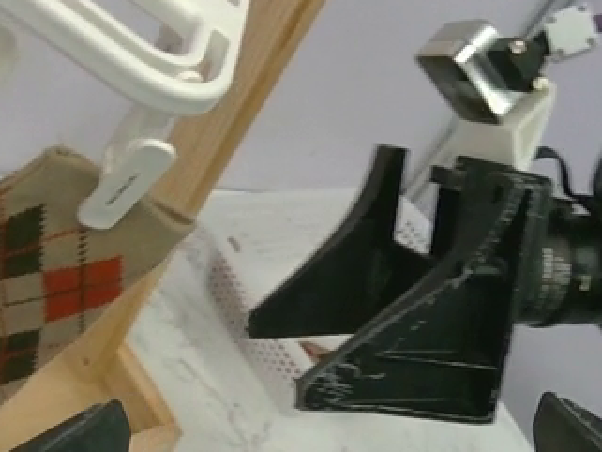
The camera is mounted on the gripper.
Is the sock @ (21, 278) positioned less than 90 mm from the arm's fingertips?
Nope
